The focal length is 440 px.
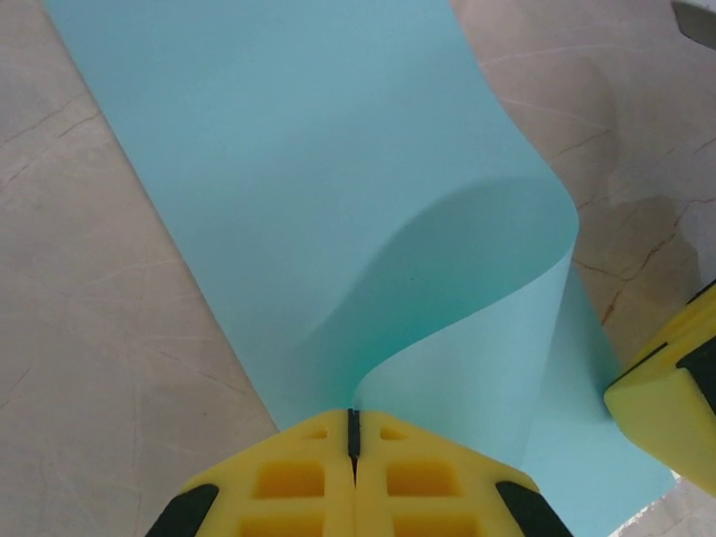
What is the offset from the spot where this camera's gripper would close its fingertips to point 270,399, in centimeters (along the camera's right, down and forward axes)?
(-2.1, -0.3, 1.5)

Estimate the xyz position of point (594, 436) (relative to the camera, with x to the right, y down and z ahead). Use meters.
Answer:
(0.071, 0.049, 0.127)

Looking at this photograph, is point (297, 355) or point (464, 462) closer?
point (464, 462)

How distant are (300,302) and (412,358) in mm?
32

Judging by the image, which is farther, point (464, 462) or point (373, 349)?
point (373, 349)

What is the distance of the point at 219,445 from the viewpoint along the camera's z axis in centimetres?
10.4

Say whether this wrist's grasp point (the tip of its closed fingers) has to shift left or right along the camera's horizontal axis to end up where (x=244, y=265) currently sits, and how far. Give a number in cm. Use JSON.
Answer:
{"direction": "left", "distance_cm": 2.7}

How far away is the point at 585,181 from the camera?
0.129 metres

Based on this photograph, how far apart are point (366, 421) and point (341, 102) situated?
78 millimetres

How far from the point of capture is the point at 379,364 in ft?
0.370

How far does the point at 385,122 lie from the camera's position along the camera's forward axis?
0.116 meters

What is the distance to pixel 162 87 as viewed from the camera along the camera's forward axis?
0.340ft

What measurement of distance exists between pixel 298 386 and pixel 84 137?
0.252 ft

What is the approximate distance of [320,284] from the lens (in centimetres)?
11.1

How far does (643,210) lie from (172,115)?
0.137 m

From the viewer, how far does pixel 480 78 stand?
0.122 m

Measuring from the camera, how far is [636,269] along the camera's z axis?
132 mm

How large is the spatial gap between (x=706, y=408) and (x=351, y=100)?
106mm

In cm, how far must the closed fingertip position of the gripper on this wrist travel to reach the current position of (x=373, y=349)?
2.5

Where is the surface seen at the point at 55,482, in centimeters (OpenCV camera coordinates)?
(-6.6, 4.7, 9.7)

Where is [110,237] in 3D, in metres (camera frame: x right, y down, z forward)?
(-0.056, -0.007, 0.101)

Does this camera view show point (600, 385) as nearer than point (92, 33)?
No

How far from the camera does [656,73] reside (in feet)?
0.447

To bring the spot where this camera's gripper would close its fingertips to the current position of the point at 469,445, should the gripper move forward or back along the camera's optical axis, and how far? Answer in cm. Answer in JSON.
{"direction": "forward", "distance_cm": 2.0}

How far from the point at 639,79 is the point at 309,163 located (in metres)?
0.108

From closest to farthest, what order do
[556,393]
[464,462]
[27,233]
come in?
[464,462], [27,233], [556,393]

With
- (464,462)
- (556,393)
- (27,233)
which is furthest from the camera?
(556,393)
